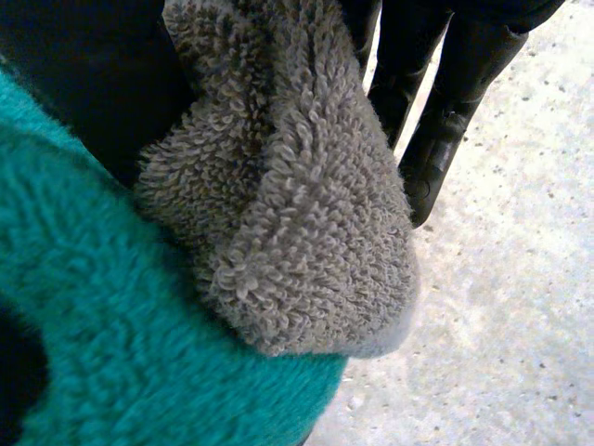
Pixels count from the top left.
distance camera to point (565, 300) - 47.9 cm
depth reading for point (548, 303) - 48.0 cm
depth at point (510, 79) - 53.7 cm
